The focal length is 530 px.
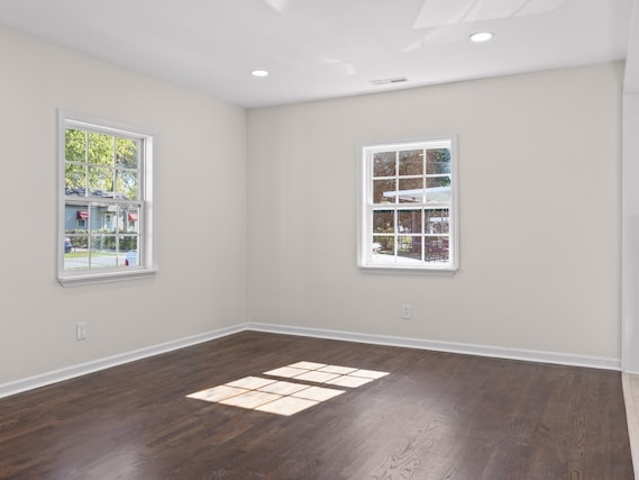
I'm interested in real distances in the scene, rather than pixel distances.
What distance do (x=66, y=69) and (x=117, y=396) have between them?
8.34 ft

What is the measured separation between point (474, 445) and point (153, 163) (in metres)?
3.67

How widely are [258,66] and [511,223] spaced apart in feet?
8.80

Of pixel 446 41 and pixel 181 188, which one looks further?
pixel 181 188

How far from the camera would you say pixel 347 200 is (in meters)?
5.64

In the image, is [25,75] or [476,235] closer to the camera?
[25,75]

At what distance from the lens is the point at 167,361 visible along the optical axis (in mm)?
4697

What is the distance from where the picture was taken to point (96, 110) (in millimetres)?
4361

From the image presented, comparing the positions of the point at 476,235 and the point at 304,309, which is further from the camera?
the point at 304,309

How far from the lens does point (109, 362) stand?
450 cm

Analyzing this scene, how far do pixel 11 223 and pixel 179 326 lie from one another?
1.98 m

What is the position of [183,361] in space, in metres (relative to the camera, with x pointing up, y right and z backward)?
(-1.09, -1.22, -4.71)

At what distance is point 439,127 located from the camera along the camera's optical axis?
5.16 m

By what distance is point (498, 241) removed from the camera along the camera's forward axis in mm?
4907

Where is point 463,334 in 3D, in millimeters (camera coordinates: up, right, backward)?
(-906, 1380, -5069)

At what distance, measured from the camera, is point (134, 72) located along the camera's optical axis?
186 inches

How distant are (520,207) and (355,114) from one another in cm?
194

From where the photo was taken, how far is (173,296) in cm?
520

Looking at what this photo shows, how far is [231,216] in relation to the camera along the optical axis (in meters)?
6.00

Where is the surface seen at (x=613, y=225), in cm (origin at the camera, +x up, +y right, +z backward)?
(12, 249, -448)

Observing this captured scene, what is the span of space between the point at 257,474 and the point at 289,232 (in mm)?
3679

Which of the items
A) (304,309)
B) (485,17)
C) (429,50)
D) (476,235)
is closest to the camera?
(485,17)

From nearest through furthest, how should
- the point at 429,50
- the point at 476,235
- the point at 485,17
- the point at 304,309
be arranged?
the point at 485,17
the point at 429,50
the point at 476,235
the point at 304,309
